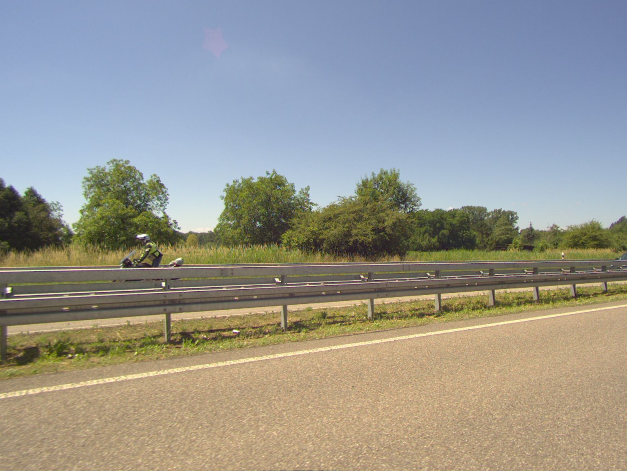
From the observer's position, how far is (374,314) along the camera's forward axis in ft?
26.2

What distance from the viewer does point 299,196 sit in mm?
52929

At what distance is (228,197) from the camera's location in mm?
50915

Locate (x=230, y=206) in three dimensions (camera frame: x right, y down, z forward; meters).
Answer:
(-10.95, -3.69, 50.40)

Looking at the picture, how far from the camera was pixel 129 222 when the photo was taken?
43.5 meters

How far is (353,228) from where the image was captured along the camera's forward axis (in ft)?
95.8

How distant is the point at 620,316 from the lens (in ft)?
26.7

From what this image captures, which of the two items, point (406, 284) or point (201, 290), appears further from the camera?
point (406, 284)

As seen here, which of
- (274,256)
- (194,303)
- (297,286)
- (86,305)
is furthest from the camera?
(274,256)

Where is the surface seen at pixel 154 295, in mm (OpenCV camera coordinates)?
(-2277, 824, 5476)

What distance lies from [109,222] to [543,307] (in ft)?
149

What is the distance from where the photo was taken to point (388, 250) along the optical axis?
3530 centimetres

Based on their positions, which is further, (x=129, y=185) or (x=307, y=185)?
(x=307, y=185)

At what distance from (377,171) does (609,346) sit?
31.2m

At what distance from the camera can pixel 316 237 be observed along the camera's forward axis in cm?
3070

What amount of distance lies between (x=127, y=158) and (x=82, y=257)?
107ft

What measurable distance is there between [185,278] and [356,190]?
90.9ft

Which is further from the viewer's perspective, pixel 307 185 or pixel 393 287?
pixel 307 185

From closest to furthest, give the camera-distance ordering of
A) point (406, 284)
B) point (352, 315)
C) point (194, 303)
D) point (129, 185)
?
point (194, 303) < point (352, 315) < point (406, 284) < point (129, 185)

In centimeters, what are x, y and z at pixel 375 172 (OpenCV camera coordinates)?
(597, -587, 3733)

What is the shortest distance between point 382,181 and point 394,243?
601cm

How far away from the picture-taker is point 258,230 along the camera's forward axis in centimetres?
4984

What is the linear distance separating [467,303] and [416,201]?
26.5m
